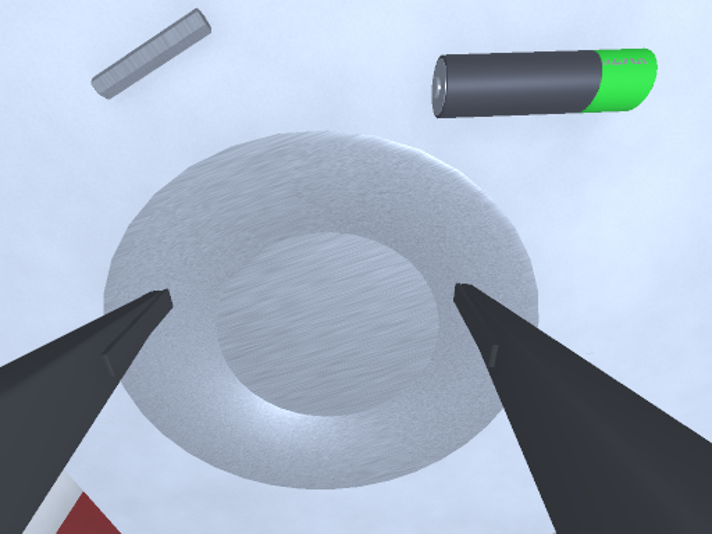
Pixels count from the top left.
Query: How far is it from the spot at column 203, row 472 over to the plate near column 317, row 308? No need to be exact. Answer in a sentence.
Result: The distance is about 13 centimetres.
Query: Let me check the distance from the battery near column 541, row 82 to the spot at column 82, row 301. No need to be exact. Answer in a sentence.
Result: They're about 19 centimetres apart.
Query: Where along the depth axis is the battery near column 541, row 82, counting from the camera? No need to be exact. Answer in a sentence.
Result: The camera is 11 centimetres from the battery near column 541, row 82.
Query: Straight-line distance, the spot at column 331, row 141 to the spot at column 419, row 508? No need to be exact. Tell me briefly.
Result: ~23 centimetres
